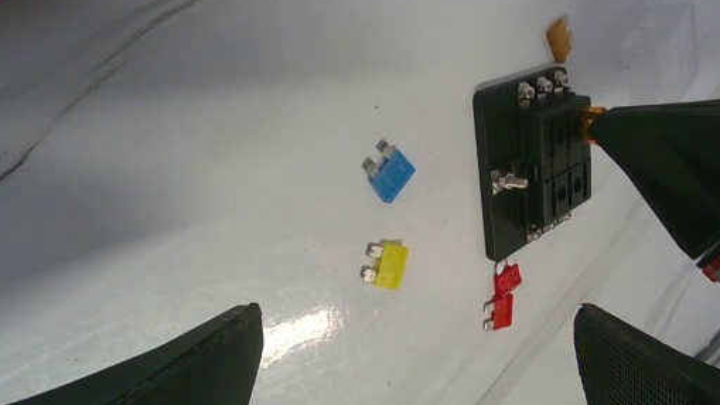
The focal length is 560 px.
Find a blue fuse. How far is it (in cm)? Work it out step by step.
Pixel: (393, 172)
Edges: (368, 158), (404, 186)
Size in the image = √((404 − 368)² + (186 − 158)²) = 46 px
Actual size ≈ 1.9 cm
Depth = focal length × actual size / size in the image = 560 × 1.9 / 46 = 23.1 cm
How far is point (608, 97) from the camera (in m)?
0.332
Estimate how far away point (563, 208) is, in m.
0.284
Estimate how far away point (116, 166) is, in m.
0.154
